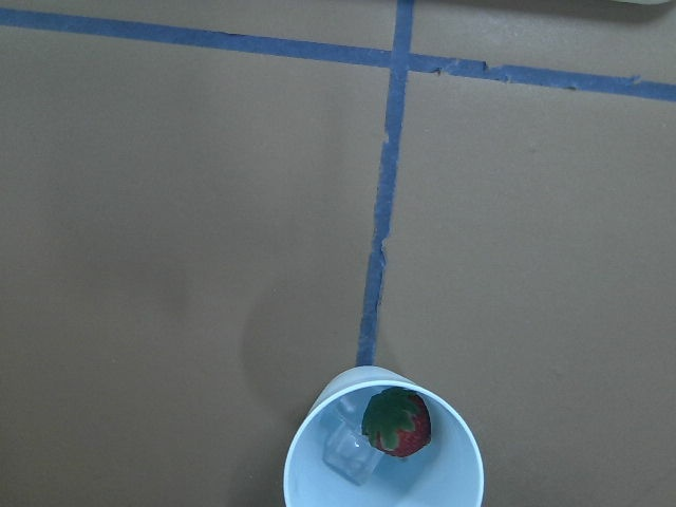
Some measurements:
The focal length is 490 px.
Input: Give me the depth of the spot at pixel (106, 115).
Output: About 27.2 centimeters.
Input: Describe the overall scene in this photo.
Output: A pale cup sits near the bottom of the view on a plain brownish-grey surface, with a strawberry and clear cube-like pieces inside it. Strips of blue tape cross the surface, and the edge of a light-coloured object shows at the top right.
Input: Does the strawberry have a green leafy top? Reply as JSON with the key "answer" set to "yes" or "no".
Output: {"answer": "yes"}
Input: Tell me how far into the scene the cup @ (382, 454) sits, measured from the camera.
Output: Somewhere near 25.8 centimeters.
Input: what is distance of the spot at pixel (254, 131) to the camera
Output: Maybe 27.3 centimeters.
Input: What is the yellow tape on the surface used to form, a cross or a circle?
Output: The tape is blue rather than yellow, and its strips meet to form a cross.
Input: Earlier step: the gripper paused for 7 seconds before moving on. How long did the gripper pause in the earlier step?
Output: The gripper paused for 7 seconds.
